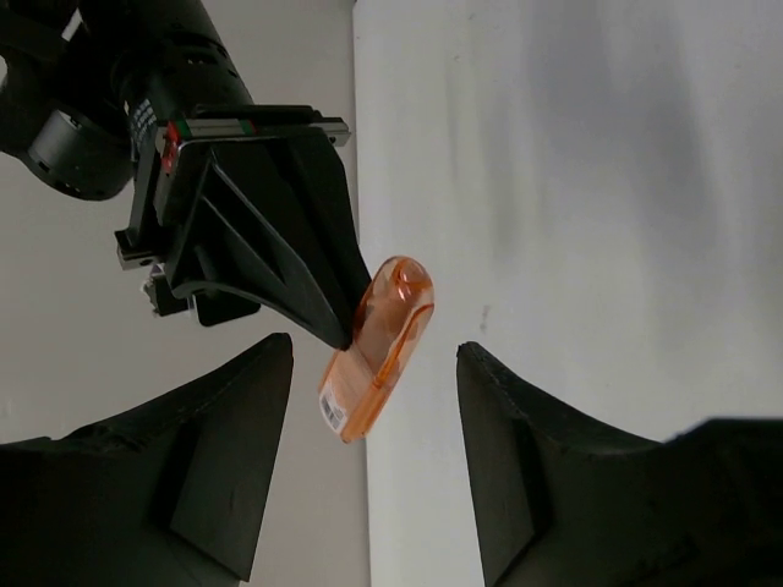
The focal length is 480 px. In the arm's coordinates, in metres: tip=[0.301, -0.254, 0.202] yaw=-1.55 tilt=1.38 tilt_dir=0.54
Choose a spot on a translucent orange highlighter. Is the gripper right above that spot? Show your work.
Translucent orange highlighter: at (379, 349)
Where the gripper would land: (378, 351)
Gap right in the picture ≈ 0.001 m
Gap up in the picture ≈ 0.001 m
Picture right, in the arm's axes = (cos(yaw), sin(yaw)) = (cos(-1.55), sin(-1.55)) = (0.021, -1.000)
Picture up, in the arm's axes = (-sin(yaw), cos(yaw)) = (1.000, 0.021)
Move = gap right × picture right + gap up × picture up = 0.001 × (0.021, -1.000) + 0.001 × (1.000, 0.021) = (0.001, -0.001) m
New position = tip + move = (0.301, -0.254) + (0.001, -0.001) = (0.302, -0.255) m
Distance to move = √(0.001² + (-0.001)²) = 0.001 m
Lined up (within 0.02 m)? 0.001 < 0.02, so yes
